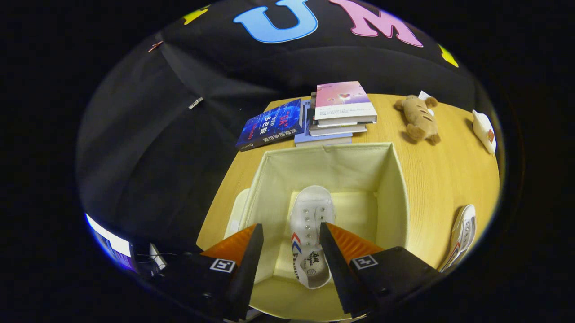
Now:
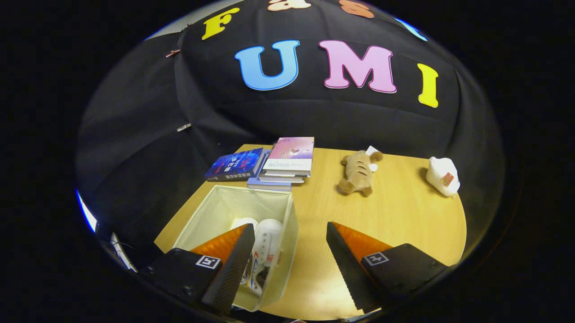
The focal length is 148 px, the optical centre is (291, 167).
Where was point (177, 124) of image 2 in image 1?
[186, 102]
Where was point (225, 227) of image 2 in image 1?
[283, 206]
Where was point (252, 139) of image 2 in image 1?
[280, 96]
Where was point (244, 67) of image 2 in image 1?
[250, 27]
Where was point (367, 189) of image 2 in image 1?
[435, 137]
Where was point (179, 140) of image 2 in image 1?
[194, 117]
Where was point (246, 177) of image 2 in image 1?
[292, 135]
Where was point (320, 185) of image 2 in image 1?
[384, 133]
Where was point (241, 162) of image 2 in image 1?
[278, 119]
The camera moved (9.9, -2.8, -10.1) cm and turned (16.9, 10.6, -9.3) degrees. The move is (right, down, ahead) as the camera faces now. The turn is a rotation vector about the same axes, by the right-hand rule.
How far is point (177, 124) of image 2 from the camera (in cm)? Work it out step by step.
In image 1: (186, 102)
Lens distortion: too large to triangulate
Estimated depth ≈ 72.8 cm
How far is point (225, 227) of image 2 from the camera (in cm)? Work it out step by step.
In image 1: (283, 206)
Lens distortion: too large to triangulate
Estimated depth ≈ 34.9 cm
